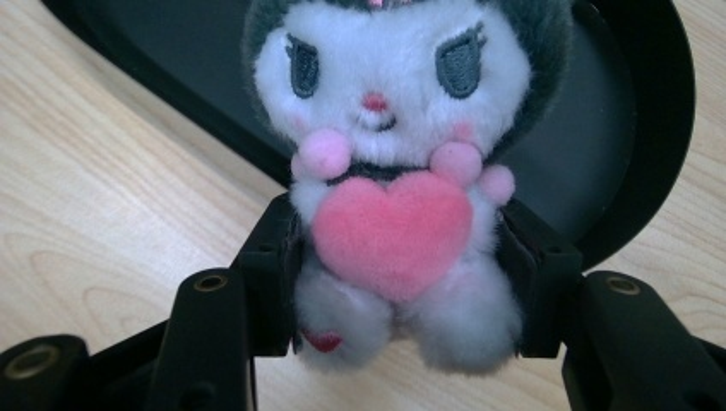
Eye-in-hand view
Compute the norm of the vector from the small plush toy @ (394, 172) to the surface at (196, 283).
1.6 in
Compare the depth of the surface at (196, 283) and the surface at (430, 391). Which is farther?
The surface at (430, 391)
How far does the camera sit from the small plush toy @ (394, 172)?
2.5 in
Distance of the surface at (230, 189) from the lens?
6.7 in
How long would a straight line from the surface at (350, 326) to the surface at (430, 391) be?
4.8 in
distance from camera to the surface at (274, 273)?
2.7 in
distance camera the surface at (233, 286)
2.6 in
Compute the depth of the surface at (624, 297) in camera coordinates.
2.5 in
